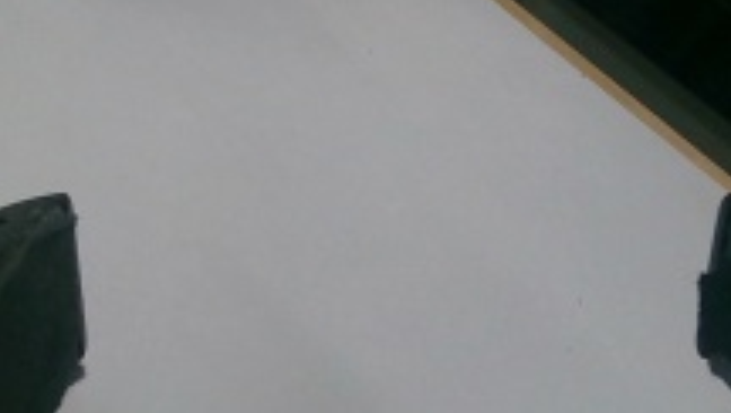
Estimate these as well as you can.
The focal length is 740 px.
Input: Need depth of the point at x=421, y=133 from the camera. [centimeters] Digits only.
Output: 28
Input: Going by depth from the camera, is the point at x=103, y=201 the nearer one relative to the point at x=363, y=187?
Output: yes
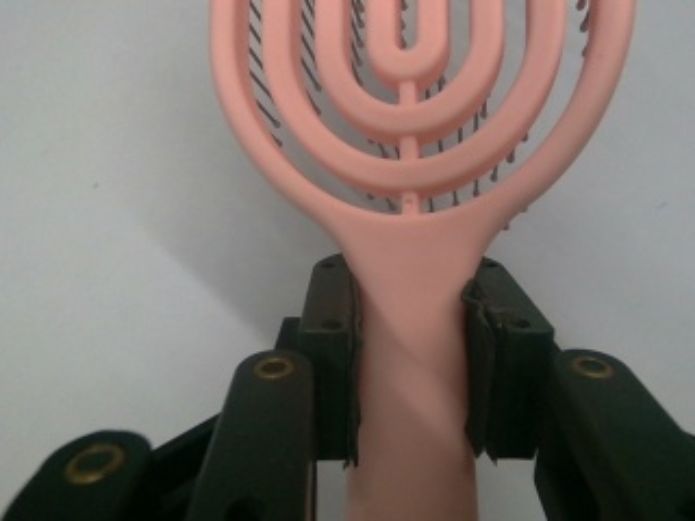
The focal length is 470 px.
Input: Need depth of the brush at pixel x=415, y=163 from the camera. [centimeters] Digits only.
Output: 9
Input: Going by depth from the camera, is the point at x=680, y=129 the nearer one relative to the point at x=20, y=346?
Output: no
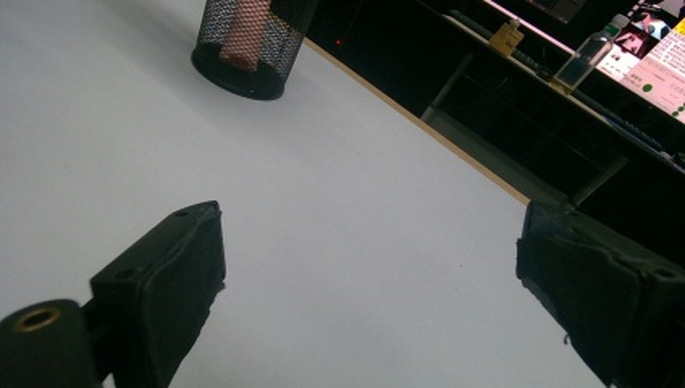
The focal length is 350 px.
Input: Need depth of the bottle at pixel x=585, y=55 from the camera. [centimeters] Digits only.
Output: 109
Input: Going by depth from the camera, is the point at x=441, y=115 the nearer one relative to the cup at pixel x=243, y=49?
Output: no
